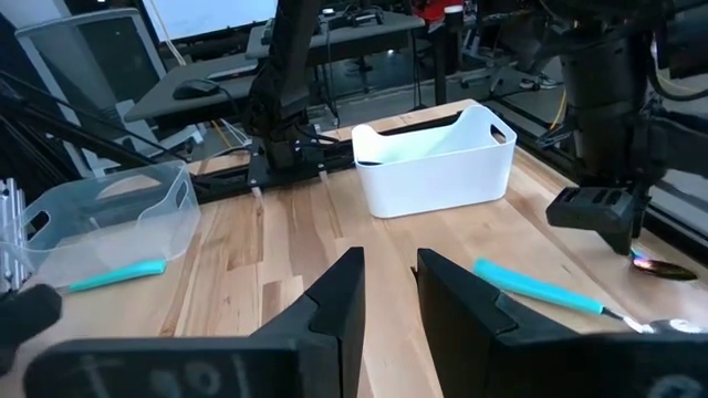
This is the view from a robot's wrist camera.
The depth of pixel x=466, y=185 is 0.44 meters.
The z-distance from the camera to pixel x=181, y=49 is 2.56 meters.
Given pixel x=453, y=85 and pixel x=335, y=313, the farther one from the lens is pixel x=453, y=85.
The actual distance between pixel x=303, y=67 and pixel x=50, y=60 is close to 1.60 meters.
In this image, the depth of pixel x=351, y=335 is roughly 0.07 meters.
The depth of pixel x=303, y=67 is 0.48 meters.
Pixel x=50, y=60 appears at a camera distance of 1.46 meters.
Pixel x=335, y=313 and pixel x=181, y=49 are 3.01 meters apart.
